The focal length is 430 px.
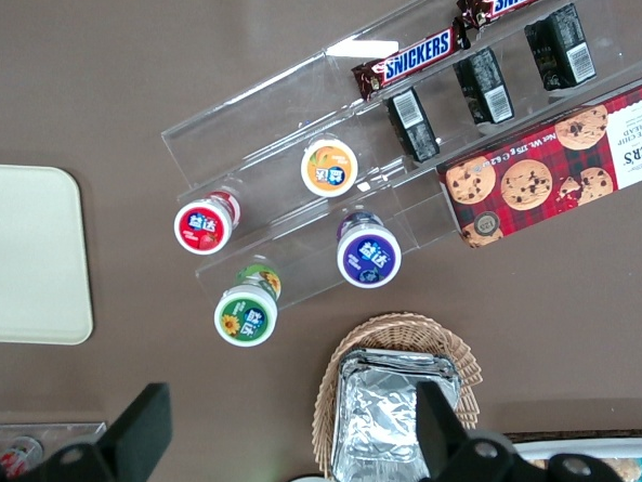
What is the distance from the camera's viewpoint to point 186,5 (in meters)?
0.526

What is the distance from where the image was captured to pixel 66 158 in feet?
1.881

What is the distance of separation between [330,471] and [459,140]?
49.7cm

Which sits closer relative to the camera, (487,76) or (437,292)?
(487,76)

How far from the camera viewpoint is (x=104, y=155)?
0.571 meters

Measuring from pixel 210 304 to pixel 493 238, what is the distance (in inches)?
15.46

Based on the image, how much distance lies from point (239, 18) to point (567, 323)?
611mm

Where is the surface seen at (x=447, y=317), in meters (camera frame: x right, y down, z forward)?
(0.184, 0.112, 0.624)

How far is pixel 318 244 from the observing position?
0.580 metres

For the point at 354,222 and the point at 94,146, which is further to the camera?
the point at 94,146

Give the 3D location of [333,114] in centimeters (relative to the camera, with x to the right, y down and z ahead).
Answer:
(1.7, -16.2, 54.7)

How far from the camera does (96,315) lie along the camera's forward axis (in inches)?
24.73

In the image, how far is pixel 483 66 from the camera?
0.399 meters

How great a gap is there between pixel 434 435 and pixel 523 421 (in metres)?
0.659

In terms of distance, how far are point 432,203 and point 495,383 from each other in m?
0.315

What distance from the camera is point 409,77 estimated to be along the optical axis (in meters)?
0.438

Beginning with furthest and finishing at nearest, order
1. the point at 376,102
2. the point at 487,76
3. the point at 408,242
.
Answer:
the point at 408,242 > the point at 376,102 > the point at 487,76

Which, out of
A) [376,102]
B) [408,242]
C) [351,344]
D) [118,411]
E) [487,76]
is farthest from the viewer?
[118,411]

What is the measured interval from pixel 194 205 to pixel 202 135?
7.35 inches

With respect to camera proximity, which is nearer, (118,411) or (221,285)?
(221,285)

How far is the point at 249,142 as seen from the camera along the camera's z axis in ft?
1.829

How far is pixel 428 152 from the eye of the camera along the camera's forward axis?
0.414m

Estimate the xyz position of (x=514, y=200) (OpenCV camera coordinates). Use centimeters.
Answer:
(18.7, -3.9, 41.3)
